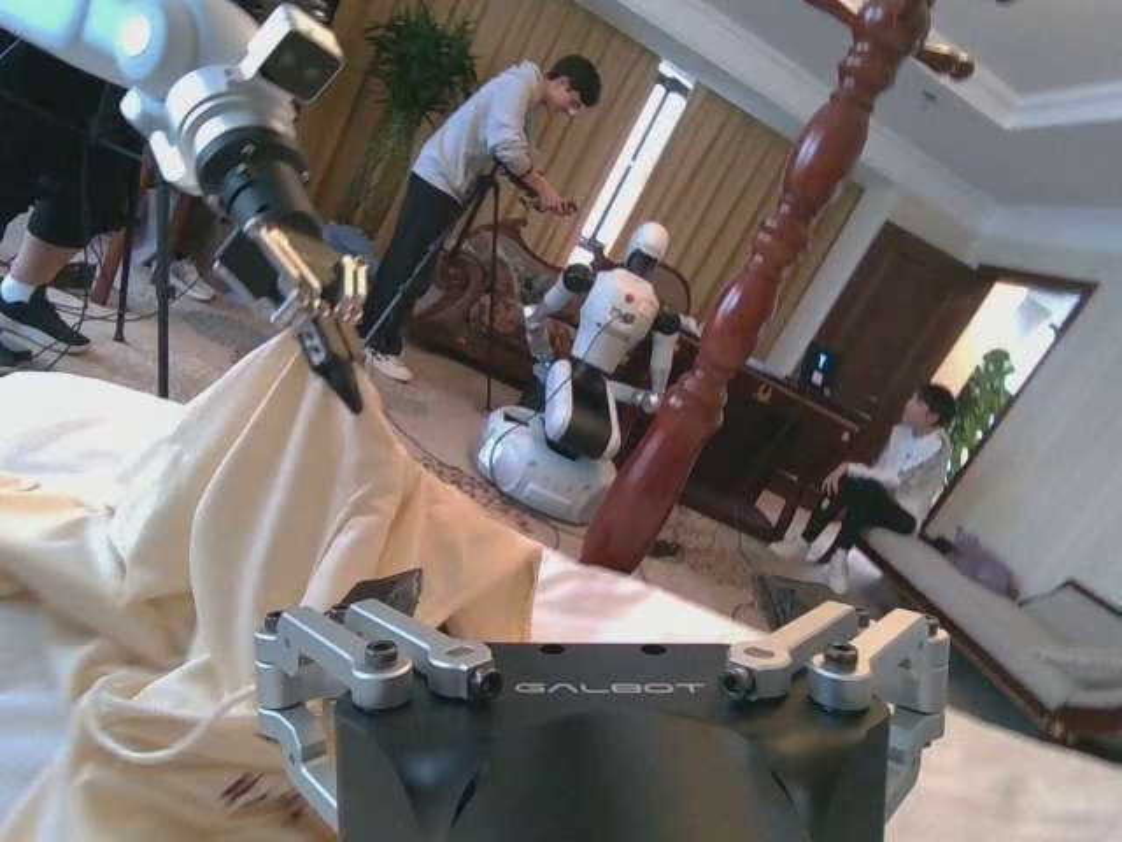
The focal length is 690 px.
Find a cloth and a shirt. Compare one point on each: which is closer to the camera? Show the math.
Cloth: pixel (493, 127), depth: about 280.6 cm
Shirt: pixel (908, 469), depth: about 356.3 cm
Depths: 280.6 < 356.3
Closer: cloth
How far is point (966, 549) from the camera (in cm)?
354.7
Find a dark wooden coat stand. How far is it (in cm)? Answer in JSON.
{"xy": [889, 30], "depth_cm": 82.2}
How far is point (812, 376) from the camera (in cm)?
360.4
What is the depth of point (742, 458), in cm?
367.4
